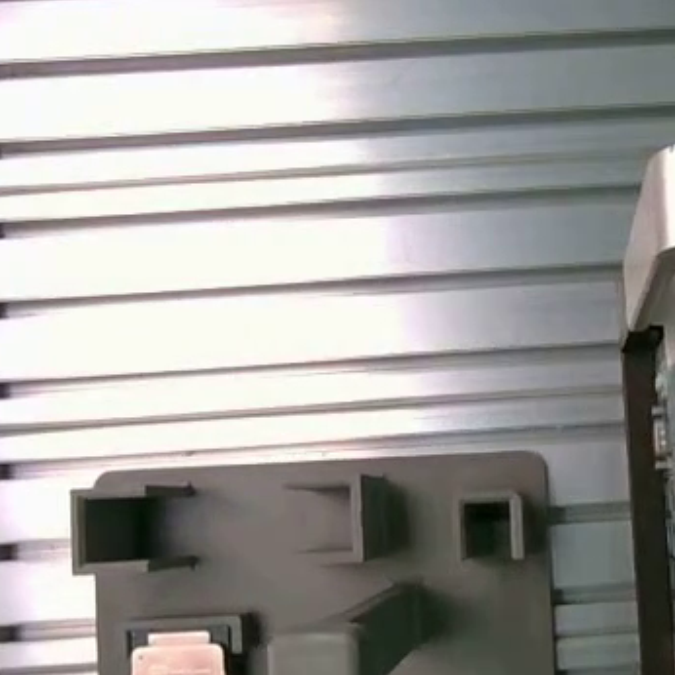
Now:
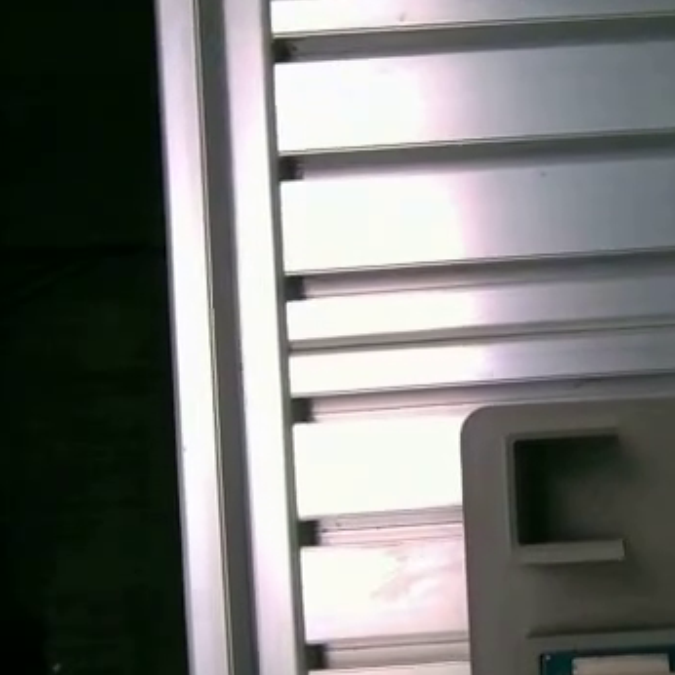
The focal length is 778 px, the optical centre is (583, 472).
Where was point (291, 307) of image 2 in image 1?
out of view
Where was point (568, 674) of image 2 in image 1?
[145, 644]
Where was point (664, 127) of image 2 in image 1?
[239, 284]
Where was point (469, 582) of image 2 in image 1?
[98, 585]
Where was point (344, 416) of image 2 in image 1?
[35, 474]
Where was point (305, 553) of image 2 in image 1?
out of view
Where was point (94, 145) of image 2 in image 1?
hidden
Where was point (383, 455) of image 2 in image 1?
[51, 502]
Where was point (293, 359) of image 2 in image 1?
out of view
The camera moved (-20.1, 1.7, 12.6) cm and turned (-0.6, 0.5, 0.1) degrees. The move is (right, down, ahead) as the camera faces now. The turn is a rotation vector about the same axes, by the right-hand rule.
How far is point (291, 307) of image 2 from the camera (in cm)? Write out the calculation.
In image 1: out of view, so can't triangulate
Depth by eye ~ 25.2 cm
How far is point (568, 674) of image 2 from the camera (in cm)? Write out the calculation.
In image 1: (145, 644)
Lens distortion: small
Without the rotation = (145, 644) rotated by (0.6, -0.5, -0.1) degrees = (137, 637)
Shift in x = 137 - 568 = -431 px
Pixels from centre = 137 - 583 = -446 px
Depth = (focal length * move right - pixels from centre * move ahead) / shift = (778 * (-20.1) - (-446) * 12.6) / (-431) = (-15637.8 - (-5619.6)) / (-431) = -10018.2 / (-431) = 23.2 cm
